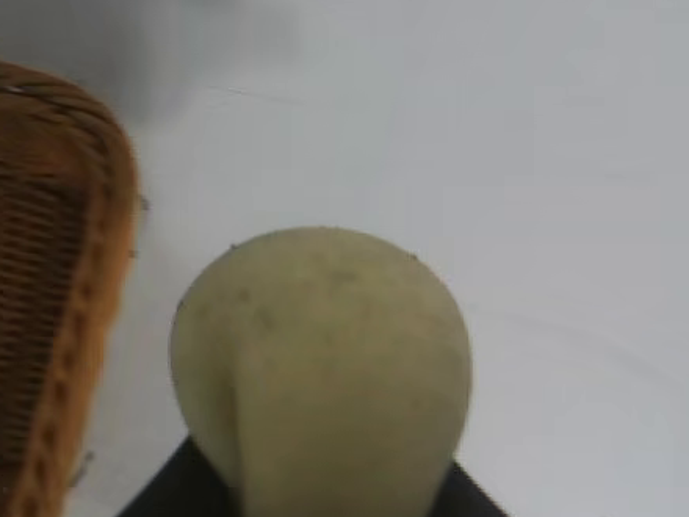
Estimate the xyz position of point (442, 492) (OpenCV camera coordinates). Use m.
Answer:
(0.011, 0.026, 0.090)

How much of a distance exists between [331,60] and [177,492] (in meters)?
0.278

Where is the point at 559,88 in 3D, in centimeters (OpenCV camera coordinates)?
(9.1, -7.2, 34.4)

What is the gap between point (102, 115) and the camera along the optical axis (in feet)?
0.825

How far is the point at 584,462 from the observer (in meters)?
0.334

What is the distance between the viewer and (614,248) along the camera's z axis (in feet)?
1.117

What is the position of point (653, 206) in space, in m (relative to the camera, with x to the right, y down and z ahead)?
(0.128, -0.022, 0.342)

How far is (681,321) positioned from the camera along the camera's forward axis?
0.339 m

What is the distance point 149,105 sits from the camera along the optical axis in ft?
1.113

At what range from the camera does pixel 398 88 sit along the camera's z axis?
1.126 ft

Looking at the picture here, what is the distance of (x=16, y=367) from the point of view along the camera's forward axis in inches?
12.84

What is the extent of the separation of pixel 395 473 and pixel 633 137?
29.6 centimetres

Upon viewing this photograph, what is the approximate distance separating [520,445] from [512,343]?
41 mm

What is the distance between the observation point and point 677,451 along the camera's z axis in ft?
1.100

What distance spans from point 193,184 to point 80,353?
4.23 inches

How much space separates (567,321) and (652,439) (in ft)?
0.188

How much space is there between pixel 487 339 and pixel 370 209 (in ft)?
0.238

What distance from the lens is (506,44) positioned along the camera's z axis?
1.133 feet
